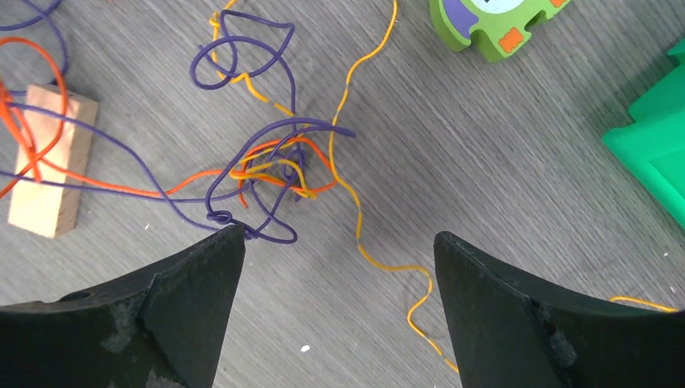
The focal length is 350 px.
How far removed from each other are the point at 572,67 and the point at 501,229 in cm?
8.5

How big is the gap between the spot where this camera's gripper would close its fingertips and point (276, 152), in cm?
5.6

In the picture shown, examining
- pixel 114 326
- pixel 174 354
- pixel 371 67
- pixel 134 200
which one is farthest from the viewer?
pixel 134 200

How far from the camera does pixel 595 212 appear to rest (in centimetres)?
18.0

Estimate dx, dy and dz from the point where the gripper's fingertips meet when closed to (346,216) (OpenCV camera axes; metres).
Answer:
(0.004, -0.006, 0.037)

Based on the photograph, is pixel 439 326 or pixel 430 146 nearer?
pixel 430 146

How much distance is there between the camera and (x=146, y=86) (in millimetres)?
174

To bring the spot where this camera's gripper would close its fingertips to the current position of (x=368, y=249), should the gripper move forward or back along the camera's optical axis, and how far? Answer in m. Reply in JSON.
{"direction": "forward", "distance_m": 0.041}

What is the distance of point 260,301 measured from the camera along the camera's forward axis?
20.1 cm

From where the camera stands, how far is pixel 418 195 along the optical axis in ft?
0.60

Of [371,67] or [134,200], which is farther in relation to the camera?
[134,200]

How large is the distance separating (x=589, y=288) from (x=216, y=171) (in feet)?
0.69

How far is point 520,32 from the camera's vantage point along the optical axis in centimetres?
14.4

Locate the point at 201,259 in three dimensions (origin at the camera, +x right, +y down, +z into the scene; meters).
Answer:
(-0.044, 0.020, 0.106)

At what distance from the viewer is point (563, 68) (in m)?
0.16

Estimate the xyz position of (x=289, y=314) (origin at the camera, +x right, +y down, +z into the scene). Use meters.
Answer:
(-0.032, 0.069, 0.203)

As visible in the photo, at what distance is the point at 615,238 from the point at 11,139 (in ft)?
1.06

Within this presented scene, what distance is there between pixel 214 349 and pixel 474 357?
3.30 inches

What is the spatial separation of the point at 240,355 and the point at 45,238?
0.427 feet

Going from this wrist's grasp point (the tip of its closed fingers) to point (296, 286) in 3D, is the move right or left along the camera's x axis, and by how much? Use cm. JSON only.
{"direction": "left", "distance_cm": 2.4}

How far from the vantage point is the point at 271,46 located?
0.548 ft

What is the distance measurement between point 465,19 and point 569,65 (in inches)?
2.38

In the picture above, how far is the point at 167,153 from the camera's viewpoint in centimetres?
18.2

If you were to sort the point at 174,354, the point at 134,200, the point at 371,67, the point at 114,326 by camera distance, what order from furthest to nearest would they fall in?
the point at 134,200 → the point at 371,67 → the point at 174,354 → the point at 114,326

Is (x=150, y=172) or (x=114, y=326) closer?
(x=114, y=326)

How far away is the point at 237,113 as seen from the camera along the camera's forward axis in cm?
17.6

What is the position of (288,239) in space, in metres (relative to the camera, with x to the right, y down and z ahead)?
(-0.030, 0.024, 0.191)
